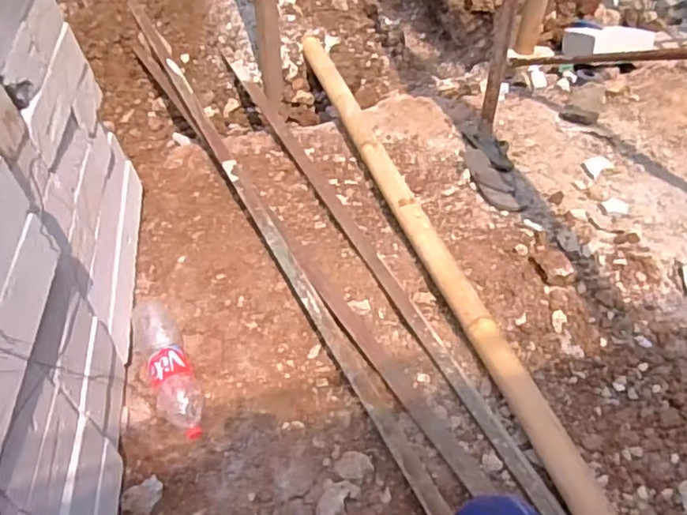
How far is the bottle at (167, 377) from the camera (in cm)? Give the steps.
Edge pixels: (143, 300), (194, 439)
Physical size: about 31.5 cm
Size in the image = sqrt((194 - 143)^2 + (439 - 300)^2) = 148 px
Focal length: about 610 px
Depth = focal length * physical size / size in the image = 610 * 31.5 / 148 = 129.8 cm
